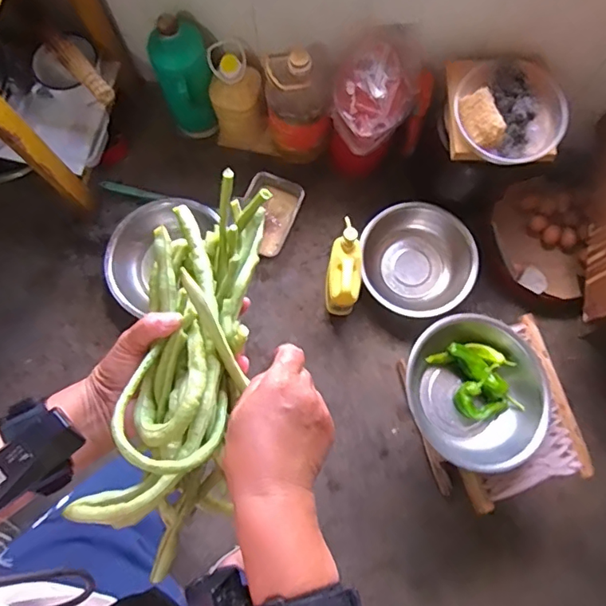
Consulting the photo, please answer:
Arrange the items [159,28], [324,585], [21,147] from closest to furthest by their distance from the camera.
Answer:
[324,585]
[21,147]
[159,28]

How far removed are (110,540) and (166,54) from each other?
91.6 cm

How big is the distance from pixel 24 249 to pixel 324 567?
1.222 m

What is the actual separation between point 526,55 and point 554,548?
1.079 meters

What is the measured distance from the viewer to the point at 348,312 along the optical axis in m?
1.224

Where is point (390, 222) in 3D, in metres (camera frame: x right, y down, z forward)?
(0.208, -0.193, 1.233)

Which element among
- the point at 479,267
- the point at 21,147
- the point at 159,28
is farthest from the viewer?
the point at 479,267

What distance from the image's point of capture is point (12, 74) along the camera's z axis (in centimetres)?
112.3

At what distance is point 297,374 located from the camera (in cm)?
38.6

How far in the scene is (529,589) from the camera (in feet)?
3.591

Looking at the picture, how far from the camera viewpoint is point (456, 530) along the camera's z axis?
1137 mm

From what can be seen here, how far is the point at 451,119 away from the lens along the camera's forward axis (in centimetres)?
99.0

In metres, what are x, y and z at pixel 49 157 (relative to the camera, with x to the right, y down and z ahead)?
(-0.510, -0.292, 1.039)

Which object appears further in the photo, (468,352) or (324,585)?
(468,352)

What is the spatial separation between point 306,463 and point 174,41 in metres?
0.975

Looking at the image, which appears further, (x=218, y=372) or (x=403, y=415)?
(x=403, y=415)

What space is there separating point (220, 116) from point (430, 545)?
108.0cm

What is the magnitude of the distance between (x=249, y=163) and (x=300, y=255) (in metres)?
0.282

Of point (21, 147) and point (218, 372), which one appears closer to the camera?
point (218, 372)

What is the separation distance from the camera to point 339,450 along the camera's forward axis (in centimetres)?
118.4

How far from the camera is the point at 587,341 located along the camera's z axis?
48.22 inches

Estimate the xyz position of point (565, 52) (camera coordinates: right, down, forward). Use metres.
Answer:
(0.537, -0.512, 1.057)

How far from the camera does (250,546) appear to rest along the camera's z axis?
325 millimetres
